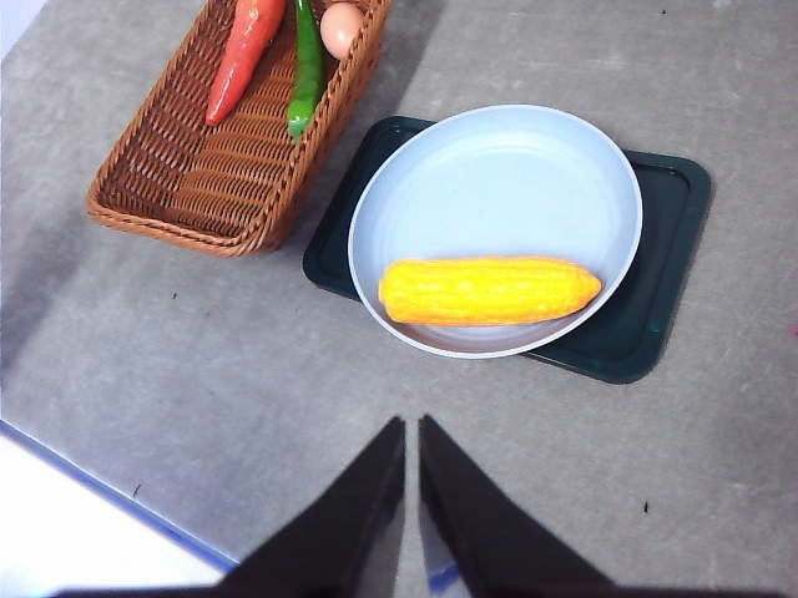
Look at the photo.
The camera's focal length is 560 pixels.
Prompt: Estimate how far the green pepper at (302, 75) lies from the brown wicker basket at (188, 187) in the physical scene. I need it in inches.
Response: about 5.7 inches

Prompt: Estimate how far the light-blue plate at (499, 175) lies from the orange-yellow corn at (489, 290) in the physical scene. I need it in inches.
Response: about 4.7 inches

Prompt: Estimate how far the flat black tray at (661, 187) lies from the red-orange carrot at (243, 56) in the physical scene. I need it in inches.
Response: about 14.8 inches

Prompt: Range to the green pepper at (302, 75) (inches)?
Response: about 19.1 inches

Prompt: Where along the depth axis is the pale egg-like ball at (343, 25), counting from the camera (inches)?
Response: about 18.7 inches

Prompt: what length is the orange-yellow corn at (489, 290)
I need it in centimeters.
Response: about 13.6 centimeters

